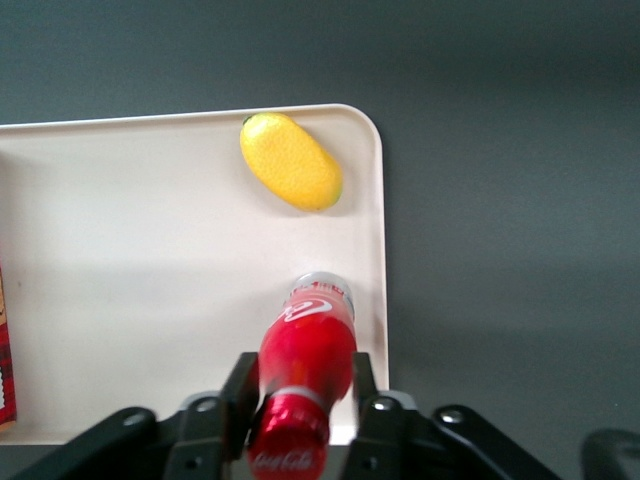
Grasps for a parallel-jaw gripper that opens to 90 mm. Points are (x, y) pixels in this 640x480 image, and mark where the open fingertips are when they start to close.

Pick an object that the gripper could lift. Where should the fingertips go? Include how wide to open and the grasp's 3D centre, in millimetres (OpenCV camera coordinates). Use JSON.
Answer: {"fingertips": [[261, 199], [324, 132]], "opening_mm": 68, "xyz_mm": [-24, -56, 289]}

